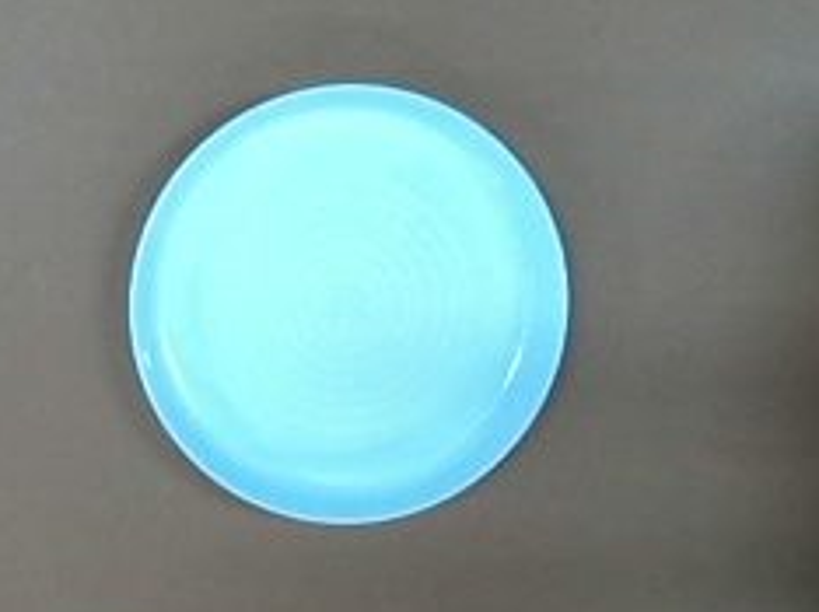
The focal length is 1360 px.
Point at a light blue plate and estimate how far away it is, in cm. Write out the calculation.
Position in the image: (348, 292)
Edges: (193, 459), (505, 147)
Size in pixels = √((505 − 193)² + (459 − 147)²) = 441 px
Actual size ≈ 18.6 cm
Depth = focal length × actual size / size in pixels = 1360 × 18.6 / 441 = 57.4 cm
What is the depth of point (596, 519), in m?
0.61
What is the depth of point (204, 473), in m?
0.60
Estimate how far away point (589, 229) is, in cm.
58.9
